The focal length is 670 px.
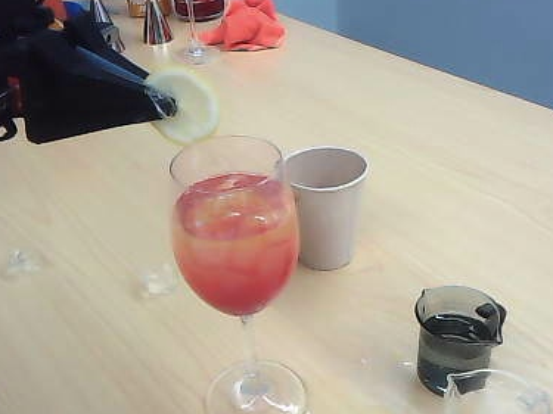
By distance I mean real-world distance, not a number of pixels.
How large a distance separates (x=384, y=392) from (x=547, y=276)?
199mm

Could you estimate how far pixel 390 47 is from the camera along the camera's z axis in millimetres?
2078

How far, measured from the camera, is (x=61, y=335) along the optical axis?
1.840ft

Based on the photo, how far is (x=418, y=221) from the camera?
663mm

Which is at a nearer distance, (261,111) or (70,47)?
(70,47)

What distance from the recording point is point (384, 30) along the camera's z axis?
6.781 feet

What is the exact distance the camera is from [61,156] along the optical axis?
2.716ft

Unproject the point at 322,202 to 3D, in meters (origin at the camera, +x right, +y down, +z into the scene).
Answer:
(0.038, -0.004, 0.559)

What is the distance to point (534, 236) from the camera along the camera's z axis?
630mm

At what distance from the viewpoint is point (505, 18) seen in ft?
5.580

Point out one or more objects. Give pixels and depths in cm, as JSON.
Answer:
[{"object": "goblet", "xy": [235, 245], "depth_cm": 36.6}, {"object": "orange cloth", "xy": [244, 22], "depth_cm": 107.8}]

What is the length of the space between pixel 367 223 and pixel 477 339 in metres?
0.217

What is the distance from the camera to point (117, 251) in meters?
0.656

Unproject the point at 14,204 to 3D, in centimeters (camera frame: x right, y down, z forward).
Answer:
(-28.9, -0.3, 74.1)

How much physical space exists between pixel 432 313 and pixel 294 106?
18.50 inches

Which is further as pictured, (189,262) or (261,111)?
(261,111)

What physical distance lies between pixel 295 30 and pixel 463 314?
2.504ft

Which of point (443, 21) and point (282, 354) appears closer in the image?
point (282, 354)
